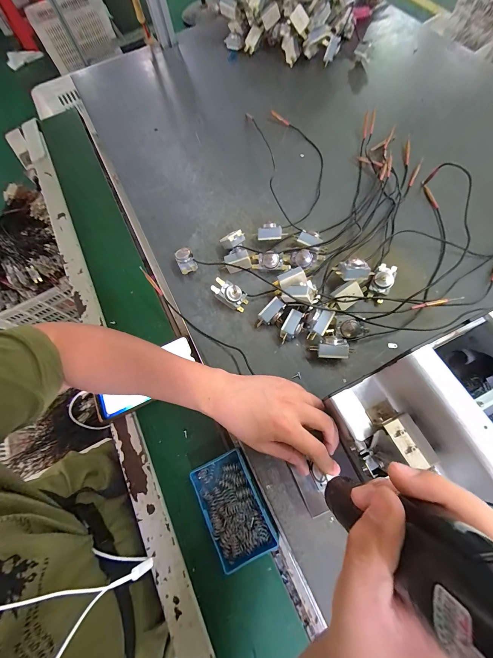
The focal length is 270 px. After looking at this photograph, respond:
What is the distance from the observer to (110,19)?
1545mm

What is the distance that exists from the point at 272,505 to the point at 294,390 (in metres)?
0.143

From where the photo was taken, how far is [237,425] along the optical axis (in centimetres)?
28.0

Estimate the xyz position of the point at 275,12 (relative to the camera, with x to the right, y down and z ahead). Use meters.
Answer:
(0.068, -0.744, 0.626)

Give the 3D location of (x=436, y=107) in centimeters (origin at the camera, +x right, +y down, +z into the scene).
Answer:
(40.9, -47.6, 57.3)

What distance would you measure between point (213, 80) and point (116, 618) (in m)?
1.118

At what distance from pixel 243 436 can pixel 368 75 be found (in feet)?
2.615

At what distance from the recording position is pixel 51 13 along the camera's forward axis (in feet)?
4.016

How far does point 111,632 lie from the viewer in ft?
0.895

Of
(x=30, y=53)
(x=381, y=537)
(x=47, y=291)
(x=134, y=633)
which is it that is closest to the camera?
(x=381, y=537)

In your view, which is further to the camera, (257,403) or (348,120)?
(348,120)

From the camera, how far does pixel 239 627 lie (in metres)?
0.297

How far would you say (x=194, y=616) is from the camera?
0.304 metres

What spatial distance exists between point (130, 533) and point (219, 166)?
2.084 feet

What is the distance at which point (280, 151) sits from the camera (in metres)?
0.545

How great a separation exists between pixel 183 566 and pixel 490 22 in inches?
97.19

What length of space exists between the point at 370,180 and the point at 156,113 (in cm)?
72.9

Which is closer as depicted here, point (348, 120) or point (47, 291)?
point (348, 120)

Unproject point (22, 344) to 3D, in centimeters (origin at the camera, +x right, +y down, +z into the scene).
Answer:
(-23.6, 1.7, 28.0)

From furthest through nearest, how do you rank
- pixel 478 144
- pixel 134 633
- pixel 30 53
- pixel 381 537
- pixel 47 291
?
pixel 30 53
pixel 47 291
pixel 478 144
pixel 134 633
pixel 381 537

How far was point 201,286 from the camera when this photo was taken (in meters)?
0.428

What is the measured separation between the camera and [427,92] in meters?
0.585

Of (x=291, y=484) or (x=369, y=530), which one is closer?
(x=369, y=530)
